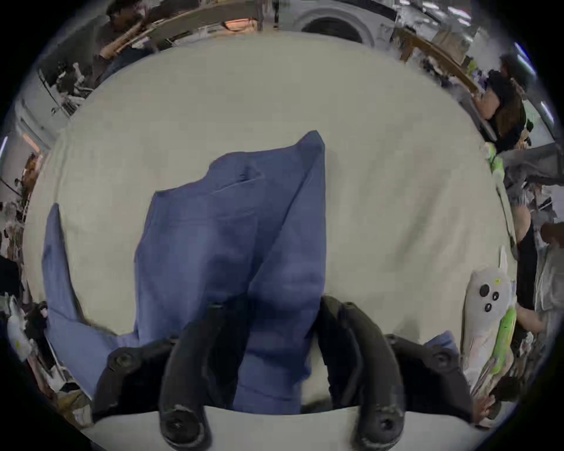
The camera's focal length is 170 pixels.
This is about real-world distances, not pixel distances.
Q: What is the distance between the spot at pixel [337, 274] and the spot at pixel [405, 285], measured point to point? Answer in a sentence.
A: Taking depth into account, the spot at pixel [337, 274] and the spot at pixel [405, 285] are 6.1 cm apart.
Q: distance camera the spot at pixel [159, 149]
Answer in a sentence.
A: The depth at the spot at pixel [159, 149] is 12.6 cm.
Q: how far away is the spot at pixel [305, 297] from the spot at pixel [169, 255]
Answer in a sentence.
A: A string stretched from the spot at pixel [169, 255] to the spot at pixel [305, 297] would measure 9.6 cm.
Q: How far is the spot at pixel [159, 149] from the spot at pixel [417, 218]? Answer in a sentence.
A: The actual distance between the spot at pixel [159, 149] and the spot at pixel [417, 218] is close to 25.3 cm.
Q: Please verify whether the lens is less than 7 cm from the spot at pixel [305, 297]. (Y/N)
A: N
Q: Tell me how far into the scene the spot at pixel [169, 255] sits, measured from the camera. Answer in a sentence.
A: The depth of the spot at pixel [169, 255] is 9.9 cm.
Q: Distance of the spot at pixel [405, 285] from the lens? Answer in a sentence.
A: The distance from the camera to the spot at pixel [405, 285] is 10.2 cm.
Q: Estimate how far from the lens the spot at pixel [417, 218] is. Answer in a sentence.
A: The spot at pixel [417, 218] sits 11.8 cm from the camera.
